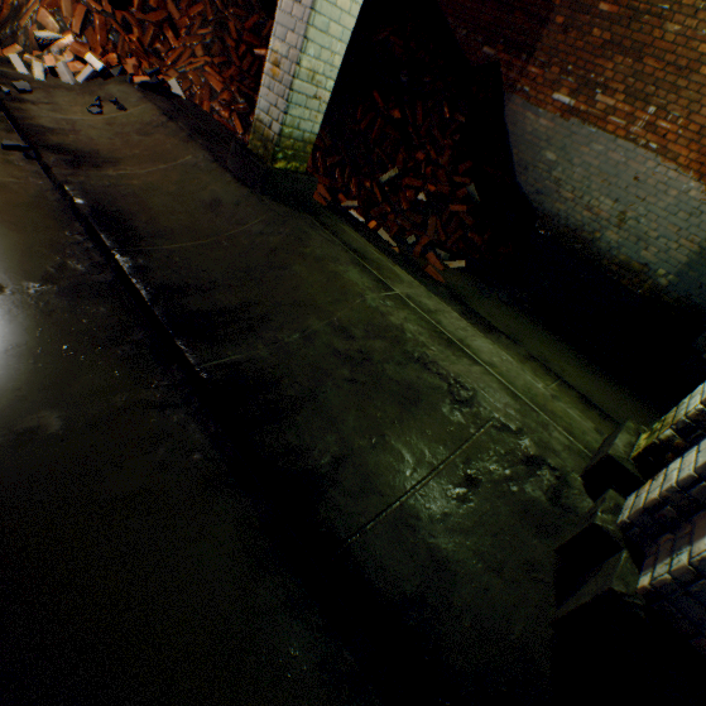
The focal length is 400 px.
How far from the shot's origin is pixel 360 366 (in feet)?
8.71

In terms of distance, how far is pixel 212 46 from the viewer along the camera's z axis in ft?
18.5

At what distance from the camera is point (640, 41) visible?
5429 millimetres

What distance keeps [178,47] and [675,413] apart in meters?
7.31

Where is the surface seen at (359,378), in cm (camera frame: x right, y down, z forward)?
(5, 16, 259)

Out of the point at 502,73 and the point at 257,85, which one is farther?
the point at 502,73

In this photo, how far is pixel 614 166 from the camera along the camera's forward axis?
19.7 feet

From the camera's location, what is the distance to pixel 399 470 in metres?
2.21

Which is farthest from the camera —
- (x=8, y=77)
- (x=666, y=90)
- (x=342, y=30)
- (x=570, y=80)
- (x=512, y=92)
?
(x=512, y=92)

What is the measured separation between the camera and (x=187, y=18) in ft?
19.2

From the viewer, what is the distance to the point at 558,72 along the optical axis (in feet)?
20.5

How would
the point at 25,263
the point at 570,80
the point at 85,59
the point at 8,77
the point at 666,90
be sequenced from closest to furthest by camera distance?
the point at 25,263 < the point at 8,77 < the point at 85,59 < the point at 666,90 < the point at 570,80

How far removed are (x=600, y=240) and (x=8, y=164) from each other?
291 inches

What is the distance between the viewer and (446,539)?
199 cm

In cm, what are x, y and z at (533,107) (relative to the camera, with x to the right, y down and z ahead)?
(298, -402, 660)

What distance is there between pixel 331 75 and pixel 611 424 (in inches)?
159

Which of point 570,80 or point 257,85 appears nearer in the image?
point 257,85

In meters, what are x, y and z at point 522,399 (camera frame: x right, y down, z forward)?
(1.16, 0.32, 2.73)

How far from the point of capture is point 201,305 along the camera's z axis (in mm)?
2732

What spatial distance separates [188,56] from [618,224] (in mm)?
6740

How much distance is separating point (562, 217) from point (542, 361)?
337 centimetres

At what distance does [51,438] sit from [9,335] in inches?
29.0

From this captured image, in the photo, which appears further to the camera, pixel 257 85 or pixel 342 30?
pixel 257 85
